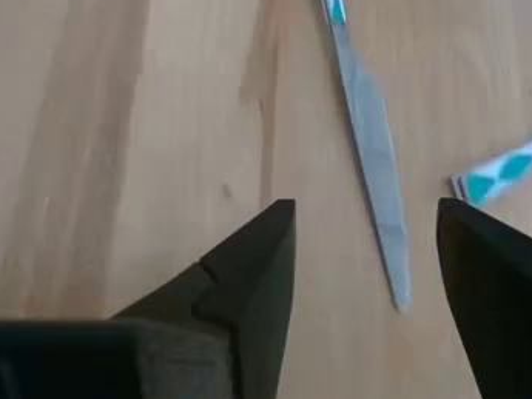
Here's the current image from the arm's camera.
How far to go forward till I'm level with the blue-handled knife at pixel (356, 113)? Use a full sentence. Moving straight along its axis, the tool tip reaches the level of the blue-handled knife at pixel (356, 113) after 85 mm.
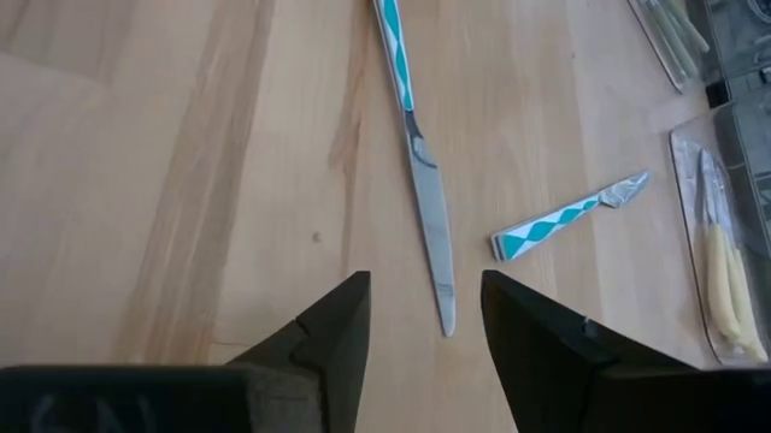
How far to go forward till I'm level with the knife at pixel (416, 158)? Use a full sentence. Moving straight along its axis, the tool tip reaches the level of the knife at pixel (416, 158) after 94 mm.
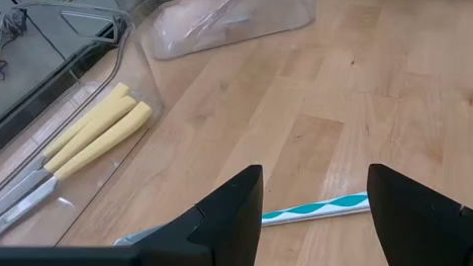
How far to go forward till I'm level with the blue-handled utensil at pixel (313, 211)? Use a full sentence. Moving straight along its axis, the tool tip reaches the level of the blue-handled utensil at pixel (313, 211) after 125 mm.
